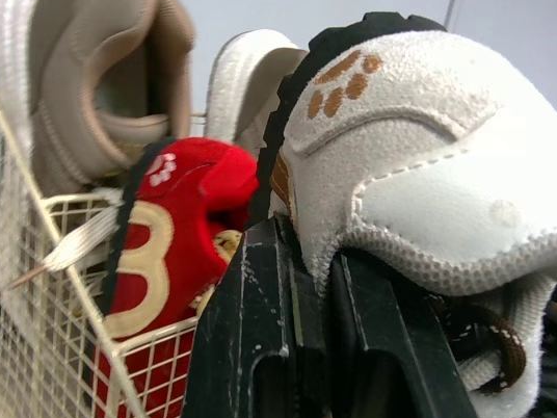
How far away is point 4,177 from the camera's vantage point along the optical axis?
21.8cm

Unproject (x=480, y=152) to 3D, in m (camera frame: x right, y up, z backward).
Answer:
(0.031, 0.009, -0.064)

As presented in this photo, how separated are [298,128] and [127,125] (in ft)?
0.49

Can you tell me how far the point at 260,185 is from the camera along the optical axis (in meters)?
0.13

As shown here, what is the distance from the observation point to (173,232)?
0.17 m

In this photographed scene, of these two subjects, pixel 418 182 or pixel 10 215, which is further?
pixel 10 215

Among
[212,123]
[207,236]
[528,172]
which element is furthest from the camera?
[212,123]

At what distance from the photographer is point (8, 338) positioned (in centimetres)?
24.4

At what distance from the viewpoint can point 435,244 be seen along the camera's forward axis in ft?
0.20

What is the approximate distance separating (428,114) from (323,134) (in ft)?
0.06

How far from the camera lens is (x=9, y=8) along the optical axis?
19.5 cm

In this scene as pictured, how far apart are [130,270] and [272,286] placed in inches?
5.25

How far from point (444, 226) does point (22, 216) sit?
21.5 cm

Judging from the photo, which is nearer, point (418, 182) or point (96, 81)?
point (418, 182)

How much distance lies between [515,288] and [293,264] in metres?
0.04

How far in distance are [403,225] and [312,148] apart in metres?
0.02

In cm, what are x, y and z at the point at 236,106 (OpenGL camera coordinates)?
(-3.1, 7.6, -30.1)

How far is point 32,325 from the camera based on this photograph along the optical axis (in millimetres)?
219

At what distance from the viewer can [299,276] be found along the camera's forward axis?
0.221ft

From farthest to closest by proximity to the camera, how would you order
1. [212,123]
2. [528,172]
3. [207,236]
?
1. [212,123]
2. [207,236]
3. [528,172]

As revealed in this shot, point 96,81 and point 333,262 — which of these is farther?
point 96,81

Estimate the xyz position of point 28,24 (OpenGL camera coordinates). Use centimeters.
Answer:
(-12.2, 9.0, -19.1)

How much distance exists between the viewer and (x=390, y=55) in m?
0.08
